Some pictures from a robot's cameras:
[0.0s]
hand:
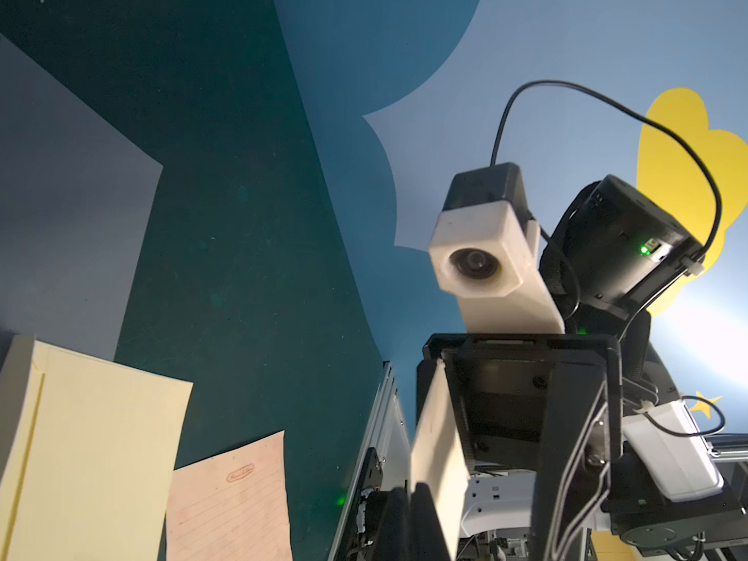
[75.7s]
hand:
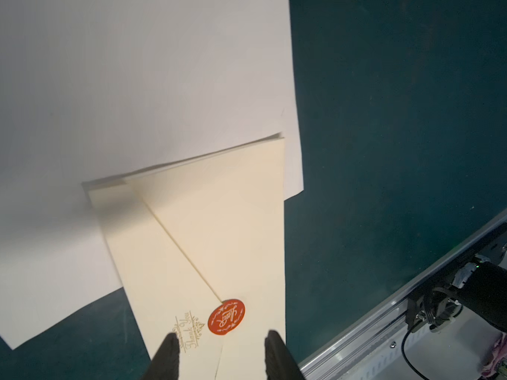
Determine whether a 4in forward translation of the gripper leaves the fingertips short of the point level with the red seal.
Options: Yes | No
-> No
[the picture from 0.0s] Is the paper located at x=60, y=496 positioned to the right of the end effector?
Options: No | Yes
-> No
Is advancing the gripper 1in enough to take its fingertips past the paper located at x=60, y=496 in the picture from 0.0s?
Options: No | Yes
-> No
